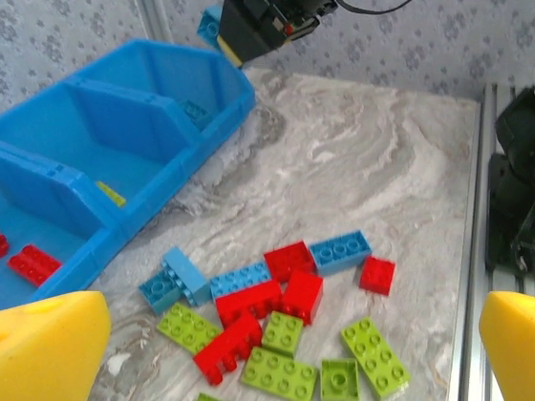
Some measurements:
the blue brick at (338, 253) lateral offset: Right by 5 cm.
the green brick at (388, 376) left/right of gripper: Right.
the red lego at (235, 343) left or right of hand: Left.
